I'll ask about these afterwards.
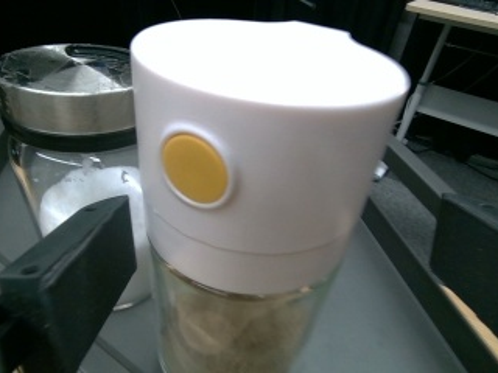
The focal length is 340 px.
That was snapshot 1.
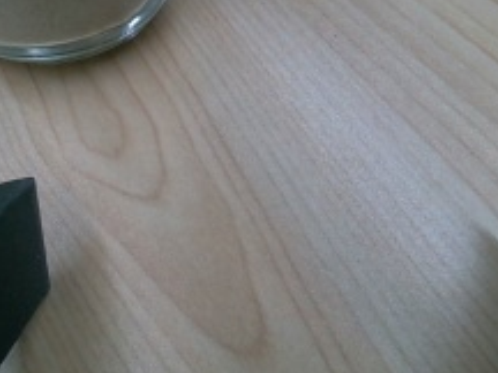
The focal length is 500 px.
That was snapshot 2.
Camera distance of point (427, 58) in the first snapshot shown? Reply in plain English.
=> Along the camera's viewing axis, point (427, 58) in the first snapshot shown is 2.06 metres out.
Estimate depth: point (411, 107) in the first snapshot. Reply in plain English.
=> Along the camera's viewing axis, point (411, 107) in the first snapshot is 2.14 metres out.
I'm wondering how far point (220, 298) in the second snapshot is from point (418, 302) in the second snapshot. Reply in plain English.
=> The vector from point (418, 302) in the second snapshot to point (220, 298) in the second snapshot has a length of 0.04 metres.
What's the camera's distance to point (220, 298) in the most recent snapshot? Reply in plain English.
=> The camera depth at point (220, 298) in the most recent snapshot is 0.11 metres.
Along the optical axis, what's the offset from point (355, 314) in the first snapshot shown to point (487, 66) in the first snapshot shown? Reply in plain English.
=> Compared with point (355, 314) in the first snapshot shown, point (487, 66) in the first snapshot shown is farther from the lens by 1.68 metres.
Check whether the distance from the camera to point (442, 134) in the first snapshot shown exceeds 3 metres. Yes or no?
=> no
